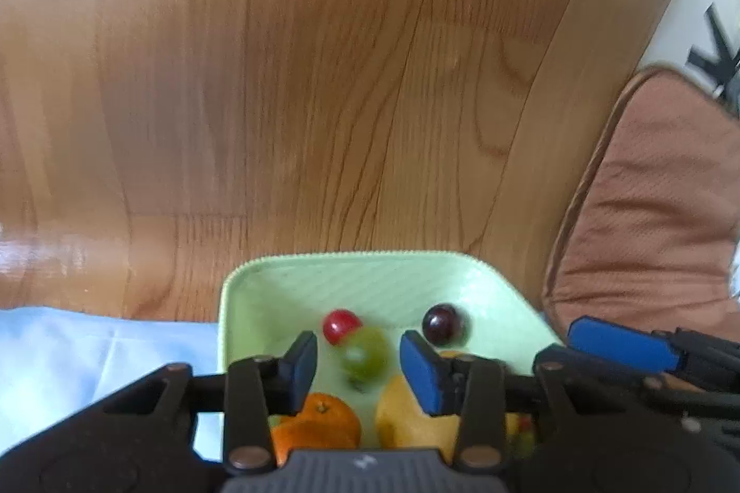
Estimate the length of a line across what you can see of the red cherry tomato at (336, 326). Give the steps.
Physical span ≈ 2.3 cm
Edge pixels: (324, 336), (353, 313)
Apparent span = √((353 − 324)² + (336 − 313)²) = 37 px
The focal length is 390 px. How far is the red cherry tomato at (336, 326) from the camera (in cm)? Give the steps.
Depth = focal length × physical span / apparent span = 390 × 2.3 / 37 = 24.2 cm
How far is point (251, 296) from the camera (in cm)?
21.7
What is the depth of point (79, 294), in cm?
22.5
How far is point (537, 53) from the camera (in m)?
0.204
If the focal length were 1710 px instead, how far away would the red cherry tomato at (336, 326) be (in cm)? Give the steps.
Depth = focal length × physical span / apparent span = 1710 × 2.3 / 37 = 106.3 cm
